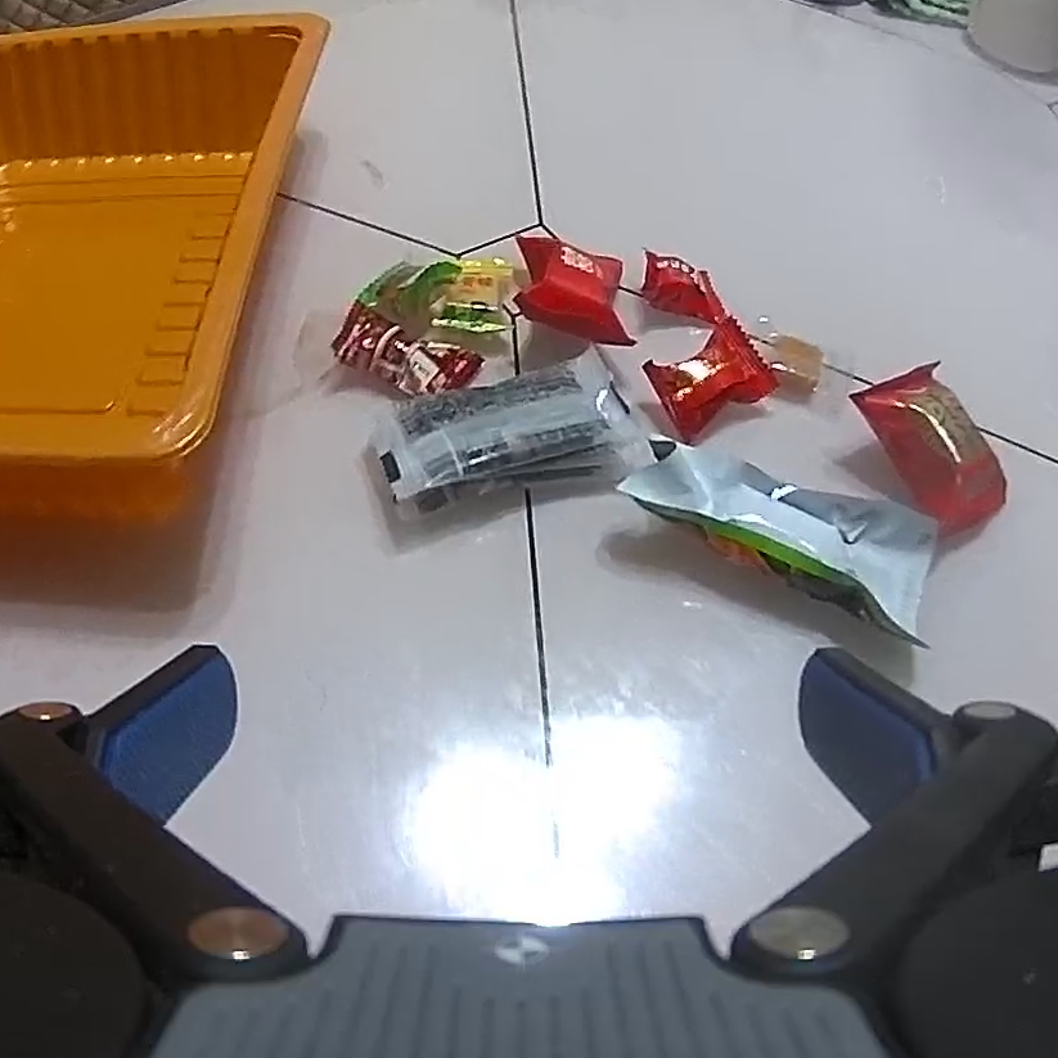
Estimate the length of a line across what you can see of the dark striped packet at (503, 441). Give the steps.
Real size ≈ 9.0 cm
Edges: (380, 474), (630, 407)
Size in the image = √((630 − 380)² + (474 − 407)²) = 259 px
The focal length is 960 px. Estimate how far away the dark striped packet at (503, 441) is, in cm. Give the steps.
Depth = focal length × real size / size in the image = 960 × 9.0 / 259 = 33.4 cm
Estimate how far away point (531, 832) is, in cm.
25.7
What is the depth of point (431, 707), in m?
0.281
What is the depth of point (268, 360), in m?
0.370
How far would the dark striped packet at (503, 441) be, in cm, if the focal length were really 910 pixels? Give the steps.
Depth = focal length × real size / size in the image = 910 × 9.0 / 259 = 31.6 cm
